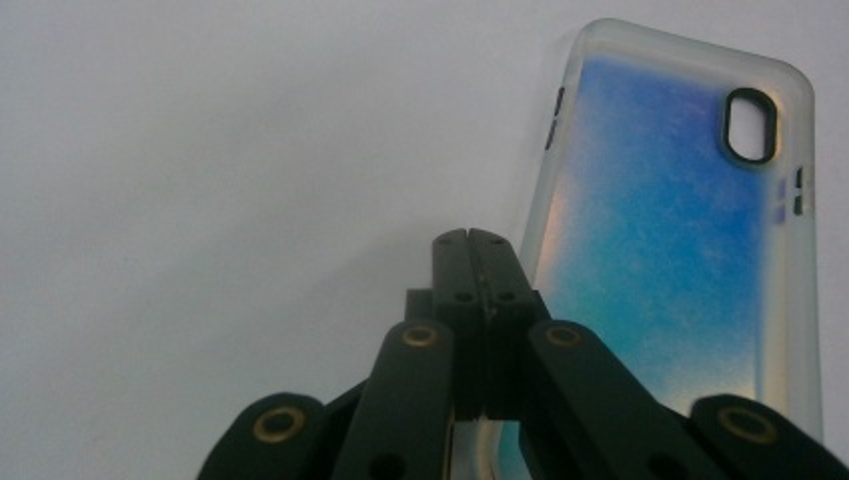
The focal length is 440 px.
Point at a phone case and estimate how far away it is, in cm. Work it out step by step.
Position in the image: (669, 259)
Edges: (535, 196), (813, 246)
Apparent size = sqrt((813 - 535)^2 + (246 - 196)^2) = 282 px
Actual size ≈ 8.4 cm
Distance from the camera = focal length * actual size / apparent size = 440 * 8.4 / 282 = 13.1 cm
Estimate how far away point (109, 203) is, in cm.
11.8
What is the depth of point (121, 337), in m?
0.105
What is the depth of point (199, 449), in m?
0.098
